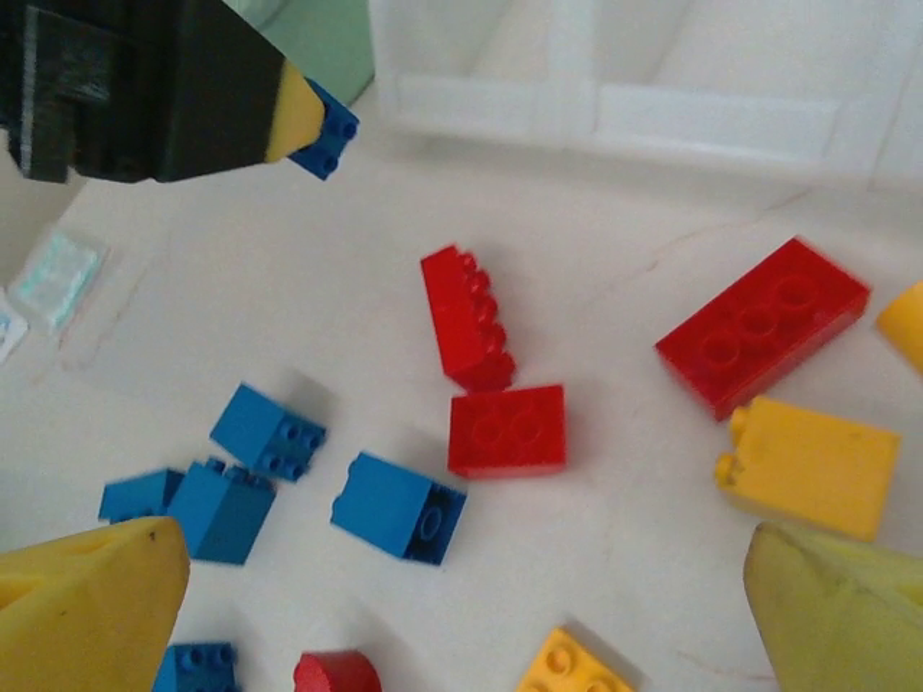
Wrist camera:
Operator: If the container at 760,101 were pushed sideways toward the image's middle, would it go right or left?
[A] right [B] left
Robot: B
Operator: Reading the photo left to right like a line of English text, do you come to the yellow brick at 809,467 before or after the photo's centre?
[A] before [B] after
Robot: B
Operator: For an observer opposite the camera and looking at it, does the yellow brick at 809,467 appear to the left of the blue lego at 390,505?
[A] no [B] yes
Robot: B
